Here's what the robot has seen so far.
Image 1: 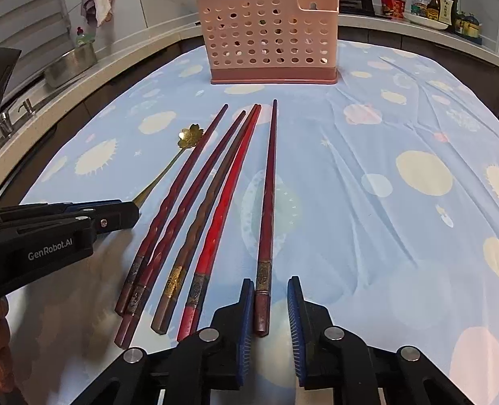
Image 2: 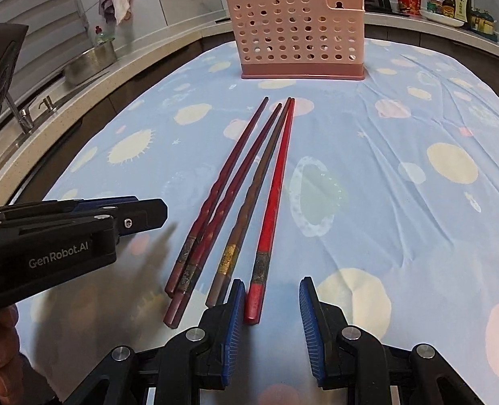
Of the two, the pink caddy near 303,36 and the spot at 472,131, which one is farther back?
The pink caddy near 303,36
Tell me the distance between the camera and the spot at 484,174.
143mm
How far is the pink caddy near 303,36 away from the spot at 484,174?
268mm
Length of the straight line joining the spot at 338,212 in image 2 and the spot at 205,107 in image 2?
227mm
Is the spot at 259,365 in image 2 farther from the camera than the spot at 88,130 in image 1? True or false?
False
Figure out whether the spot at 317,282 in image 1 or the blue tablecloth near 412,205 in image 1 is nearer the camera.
The spot at 317,282 in image 1
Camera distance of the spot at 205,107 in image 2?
300mm
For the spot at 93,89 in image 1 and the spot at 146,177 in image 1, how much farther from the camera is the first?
278mm
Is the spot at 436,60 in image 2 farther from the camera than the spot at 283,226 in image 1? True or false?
True
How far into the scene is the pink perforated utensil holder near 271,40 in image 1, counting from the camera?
272mm
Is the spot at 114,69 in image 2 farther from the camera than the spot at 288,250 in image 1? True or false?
True
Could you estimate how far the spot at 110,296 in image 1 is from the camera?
132mm
